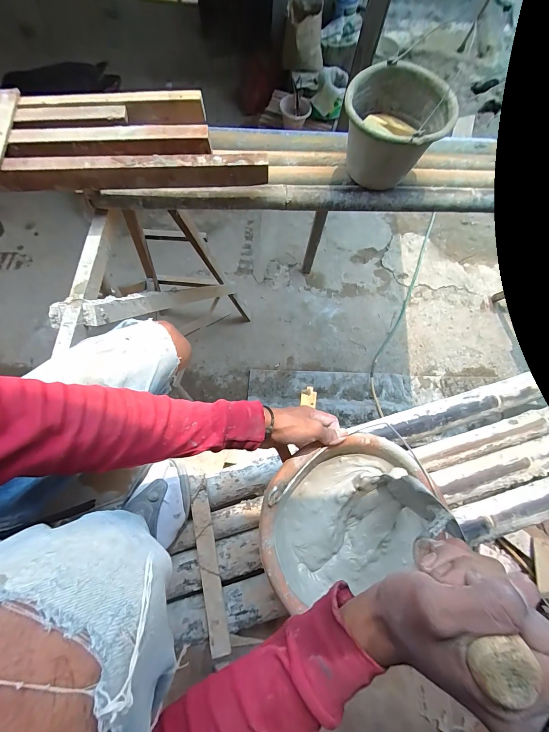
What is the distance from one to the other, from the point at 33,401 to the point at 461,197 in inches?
40.69

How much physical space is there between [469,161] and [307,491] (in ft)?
3.27

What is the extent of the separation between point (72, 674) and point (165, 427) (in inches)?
7.79

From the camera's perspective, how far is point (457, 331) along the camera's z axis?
91.88 inches

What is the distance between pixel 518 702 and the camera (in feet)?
0.48

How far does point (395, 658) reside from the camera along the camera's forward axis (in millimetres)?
204

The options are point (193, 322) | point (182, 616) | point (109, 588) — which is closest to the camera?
point (109, 588)

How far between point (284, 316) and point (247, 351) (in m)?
0.39

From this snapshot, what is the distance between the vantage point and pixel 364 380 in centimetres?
217.7

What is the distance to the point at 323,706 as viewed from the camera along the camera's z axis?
0.20m

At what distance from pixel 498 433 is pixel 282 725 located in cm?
62.3

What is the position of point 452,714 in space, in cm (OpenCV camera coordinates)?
(86.8, 169.8, 147.0)

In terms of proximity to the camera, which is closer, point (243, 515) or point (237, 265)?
point (243, 515)

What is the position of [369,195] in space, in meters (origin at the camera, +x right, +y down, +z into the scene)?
(0.251, -0.453, 0.800)

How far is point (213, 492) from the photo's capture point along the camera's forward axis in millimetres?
543

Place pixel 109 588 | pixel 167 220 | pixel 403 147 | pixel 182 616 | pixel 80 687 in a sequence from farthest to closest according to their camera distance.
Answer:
pixel 167 220
pixel 403 147
pixel 182 616
pixel 109 588
pixel 80 687

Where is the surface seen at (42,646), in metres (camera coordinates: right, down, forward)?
(-0.095, 0.114, 0.123)

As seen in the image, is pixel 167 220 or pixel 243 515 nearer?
pixel 243 515

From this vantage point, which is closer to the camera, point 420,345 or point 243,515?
point 243,515

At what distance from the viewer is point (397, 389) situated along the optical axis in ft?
7.15

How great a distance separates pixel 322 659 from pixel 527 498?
22.93 inches

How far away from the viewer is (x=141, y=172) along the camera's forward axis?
27.16 inches

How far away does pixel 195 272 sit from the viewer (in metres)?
2.35
